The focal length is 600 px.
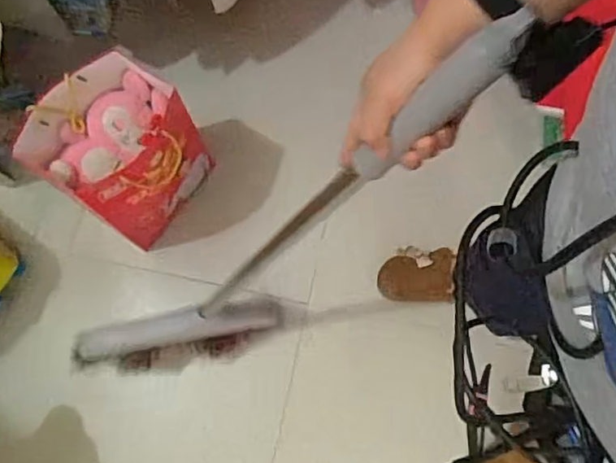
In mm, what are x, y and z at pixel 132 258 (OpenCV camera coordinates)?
(-374, 56, 1315)

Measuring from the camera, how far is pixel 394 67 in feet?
1.501

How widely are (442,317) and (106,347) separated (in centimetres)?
66.5

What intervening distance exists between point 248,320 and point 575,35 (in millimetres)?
792

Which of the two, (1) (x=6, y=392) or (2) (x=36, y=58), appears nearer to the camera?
(1) (x=6, y=392)

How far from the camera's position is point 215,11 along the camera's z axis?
1.323 m

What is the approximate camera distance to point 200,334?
1071 millimetres

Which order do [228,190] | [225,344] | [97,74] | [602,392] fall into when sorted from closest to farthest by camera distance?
[602,392] < [97,74] < [225,344] < [228,190]

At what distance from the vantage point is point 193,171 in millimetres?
1243

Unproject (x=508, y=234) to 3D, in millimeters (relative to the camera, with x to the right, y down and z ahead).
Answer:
(112, 2, 331)

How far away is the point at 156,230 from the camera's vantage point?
130.4 centimetres

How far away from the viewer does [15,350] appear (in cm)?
126.5

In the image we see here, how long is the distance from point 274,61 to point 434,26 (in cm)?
108.3

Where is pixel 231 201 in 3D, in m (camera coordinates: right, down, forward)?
(-0.178, -0.071, 1.412)

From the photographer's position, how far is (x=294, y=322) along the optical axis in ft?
4.056

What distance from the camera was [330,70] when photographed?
4.993 ft

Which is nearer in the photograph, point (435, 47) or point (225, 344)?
point (435, 47)

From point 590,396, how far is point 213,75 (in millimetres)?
1233

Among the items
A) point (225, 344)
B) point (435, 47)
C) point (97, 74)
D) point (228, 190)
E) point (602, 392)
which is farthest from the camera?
point (228, 190)

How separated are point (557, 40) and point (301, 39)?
1.095 meters

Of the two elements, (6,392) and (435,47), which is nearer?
(435,47)

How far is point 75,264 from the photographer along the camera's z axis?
1.288 meters

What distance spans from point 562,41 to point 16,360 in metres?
1.206
